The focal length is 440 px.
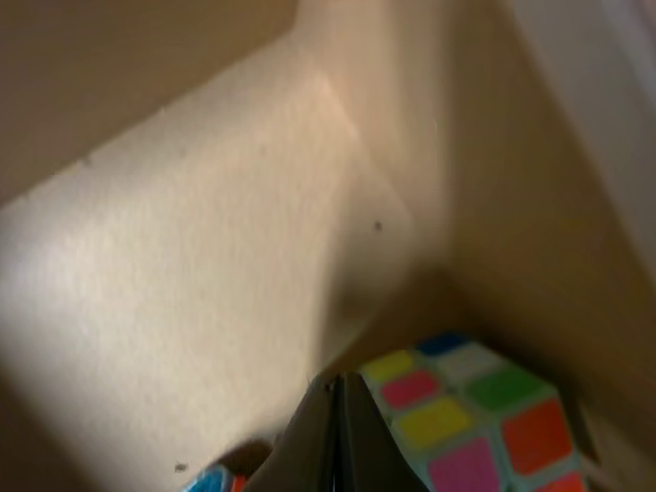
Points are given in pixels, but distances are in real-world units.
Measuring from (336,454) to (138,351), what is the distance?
0.09m

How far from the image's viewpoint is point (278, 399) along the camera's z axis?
14.6 centimetres

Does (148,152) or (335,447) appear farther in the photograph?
(148,152)

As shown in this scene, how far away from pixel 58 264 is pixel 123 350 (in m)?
0.03

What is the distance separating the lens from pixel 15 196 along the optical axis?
0.416ft

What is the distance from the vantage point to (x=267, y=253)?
142 millimetres

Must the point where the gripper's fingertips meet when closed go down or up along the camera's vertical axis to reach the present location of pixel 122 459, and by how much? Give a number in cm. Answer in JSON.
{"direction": "down", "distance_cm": 3.3}

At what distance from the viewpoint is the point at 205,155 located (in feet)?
0.45

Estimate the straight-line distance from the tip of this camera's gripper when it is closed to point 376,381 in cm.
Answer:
3.3

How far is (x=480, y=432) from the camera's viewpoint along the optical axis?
0.10 metres

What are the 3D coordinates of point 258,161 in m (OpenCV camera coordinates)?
(-0.022, -0.026, 0.140)

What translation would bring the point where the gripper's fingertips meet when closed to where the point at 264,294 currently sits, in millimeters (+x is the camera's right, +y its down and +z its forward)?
(-22, -19, 48)

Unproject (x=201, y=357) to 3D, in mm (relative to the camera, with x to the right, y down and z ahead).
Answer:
(-40, 35, 141)

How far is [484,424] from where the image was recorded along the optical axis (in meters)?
0.10

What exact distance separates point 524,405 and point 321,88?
0.349ft

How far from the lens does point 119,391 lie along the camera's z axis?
138 millimetres

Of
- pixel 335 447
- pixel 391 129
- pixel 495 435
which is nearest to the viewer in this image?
pixel 335 447

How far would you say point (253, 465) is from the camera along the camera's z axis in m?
0.15

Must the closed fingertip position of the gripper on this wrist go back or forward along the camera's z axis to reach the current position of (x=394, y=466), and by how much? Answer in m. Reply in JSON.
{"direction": "back", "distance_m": 0.034}

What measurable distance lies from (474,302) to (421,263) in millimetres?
22

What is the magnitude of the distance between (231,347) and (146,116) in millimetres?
75

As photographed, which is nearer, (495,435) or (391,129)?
(495,435)

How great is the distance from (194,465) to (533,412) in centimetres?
10.5

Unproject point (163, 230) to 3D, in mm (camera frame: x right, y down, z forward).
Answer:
(-50, -5, 137)

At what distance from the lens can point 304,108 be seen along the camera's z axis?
0.14 meters

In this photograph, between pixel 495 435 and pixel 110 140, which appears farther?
pixel 110 140

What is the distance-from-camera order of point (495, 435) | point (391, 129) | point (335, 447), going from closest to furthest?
point (335, 447) → point (495, 435) → point (391, 129)
